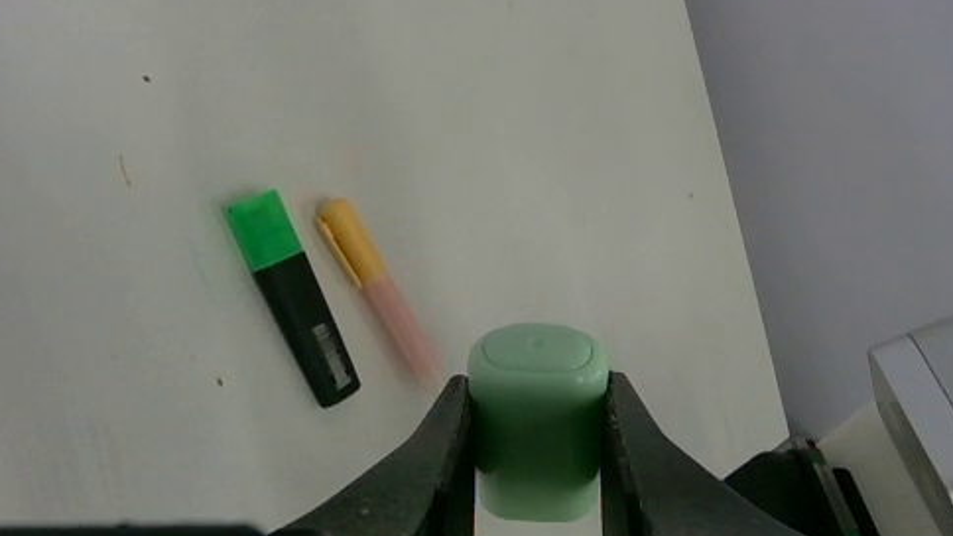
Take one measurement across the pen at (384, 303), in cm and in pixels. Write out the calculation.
Physical size ≈ 11.5 cm
Endpoints: (328, 203), (431, 387)
Size in pixels = sqrt((431 - 328)^2 + (387 - 203)^2) = 211 px
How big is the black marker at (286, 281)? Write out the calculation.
Physical size ≈ 10.3 cm
Endpoints: (248, 198), (340, 399)
Size in pixels = sqrt((340 - 248)^2 + (399 - 198)^2) = 221 px
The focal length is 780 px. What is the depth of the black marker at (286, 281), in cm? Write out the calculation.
Distance = focal length * physical size / size in pixels = 780 * 10.3 / 221 = 36.4 cm
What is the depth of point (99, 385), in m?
0.301
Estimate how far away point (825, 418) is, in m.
0.811
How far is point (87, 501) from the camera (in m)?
0.290
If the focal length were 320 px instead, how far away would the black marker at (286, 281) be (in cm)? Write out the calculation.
Distance = focal length * physical size / size in pixels = 320 * 10.3 / 221 = 14.9 cm
